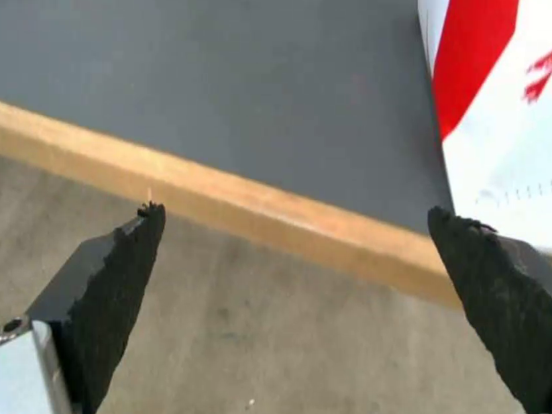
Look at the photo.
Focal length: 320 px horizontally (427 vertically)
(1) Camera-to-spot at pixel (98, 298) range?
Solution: The photo places the spot at pixel (98, 298) at a depth of 3.2 inches.
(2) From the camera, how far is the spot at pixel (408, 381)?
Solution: The spot at pixel (408, 381) has a depth from the camera of 39.7 inches.
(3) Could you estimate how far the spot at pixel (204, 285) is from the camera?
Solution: The spot at pixel (204, 285) has a depth from the camera of 42.3 inches.
